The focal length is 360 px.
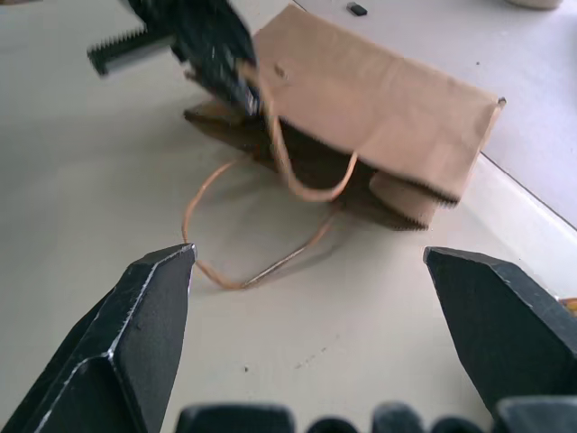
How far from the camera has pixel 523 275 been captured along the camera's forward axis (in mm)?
73

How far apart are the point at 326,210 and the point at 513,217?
12.7cm

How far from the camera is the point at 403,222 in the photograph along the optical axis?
0.237 meters

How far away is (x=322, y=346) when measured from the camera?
0.630ft

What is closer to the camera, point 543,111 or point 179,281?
point 179,281

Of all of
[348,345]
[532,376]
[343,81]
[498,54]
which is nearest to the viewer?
[532,376]

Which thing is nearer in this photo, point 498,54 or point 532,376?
point 532,376

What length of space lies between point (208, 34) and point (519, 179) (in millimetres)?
239

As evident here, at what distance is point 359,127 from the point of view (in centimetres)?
24.4

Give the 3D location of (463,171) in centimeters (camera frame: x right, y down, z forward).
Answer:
(11.4, -2.8, 22.5)

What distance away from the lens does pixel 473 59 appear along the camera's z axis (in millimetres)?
369

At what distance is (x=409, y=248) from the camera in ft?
0.737

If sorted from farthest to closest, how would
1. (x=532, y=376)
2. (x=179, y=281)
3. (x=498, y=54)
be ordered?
1. (x=498, y=54)
2. (x=179, y=281)
3. (x=532, y=376)

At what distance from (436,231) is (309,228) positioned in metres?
0.083

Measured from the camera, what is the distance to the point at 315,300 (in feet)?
0.685

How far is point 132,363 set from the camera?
6.2cm

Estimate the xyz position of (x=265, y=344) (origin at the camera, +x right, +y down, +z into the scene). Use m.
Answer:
(-0.011, 0.069, 0.193)

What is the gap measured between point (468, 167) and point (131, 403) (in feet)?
0.751

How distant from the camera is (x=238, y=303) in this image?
208 mm

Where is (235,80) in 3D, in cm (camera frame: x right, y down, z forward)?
(-2.8, -7.8, 20.5)

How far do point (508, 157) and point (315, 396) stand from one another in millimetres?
234

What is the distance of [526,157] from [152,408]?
31.2 cm
